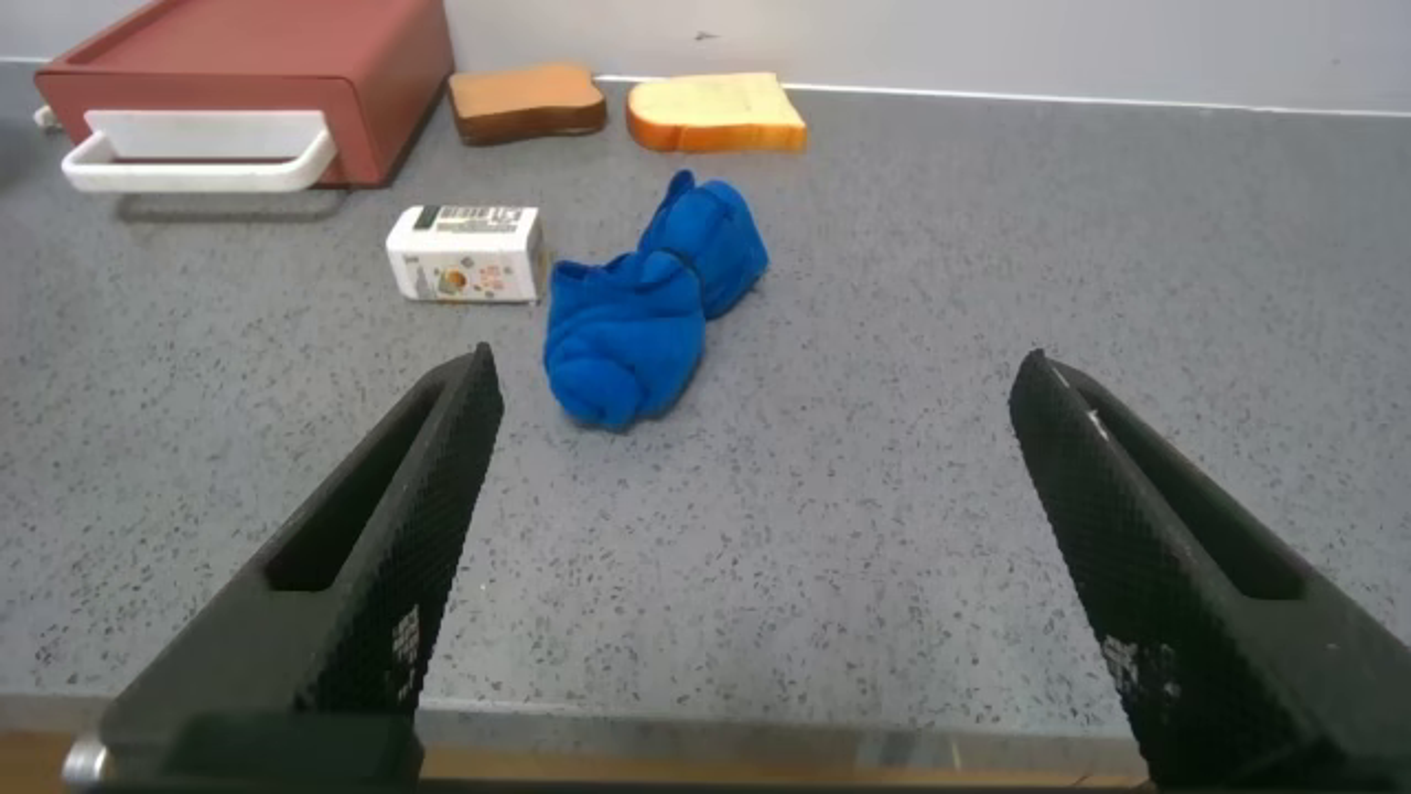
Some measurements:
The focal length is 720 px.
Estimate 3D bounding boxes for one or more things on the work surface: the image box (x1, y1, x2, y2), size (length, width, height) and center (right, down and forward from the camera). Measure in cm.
blue cloth: [545, 251, 706, 430]; [8.0, 7.1, 5.3]; [-3.7, -2.2, 34.4] cm

